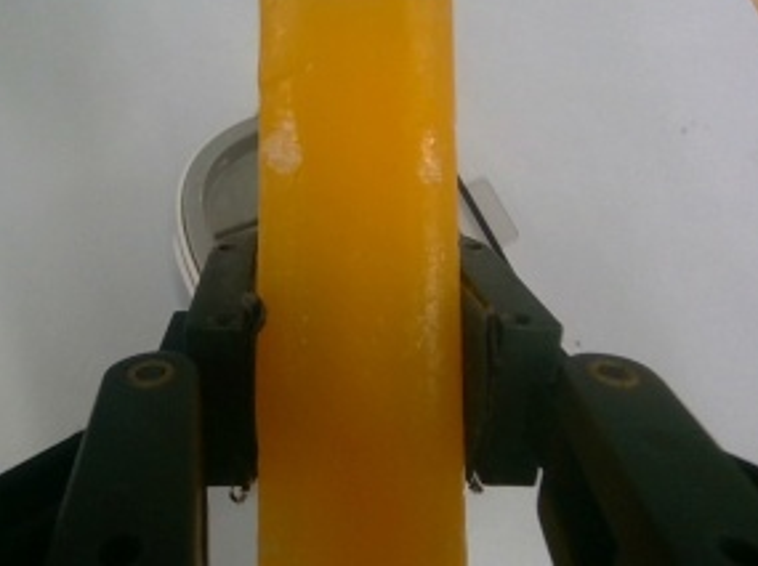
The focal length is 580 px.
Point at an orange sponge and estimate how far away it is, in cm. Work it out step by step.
Location: (360, 259)
Edges: (256, 263), (458, 263)
Span in pixels = 458 − 256 = 202 px
Actual span ≈ 2.9 cm
Distance from the camera = focal length × actual span / span in pixels = 580 × 2.9 / 202 = 8.3 cm
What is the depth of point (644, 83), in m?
0.238
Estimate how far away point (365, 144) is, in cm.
8.3
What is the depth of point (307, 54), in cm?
8.4
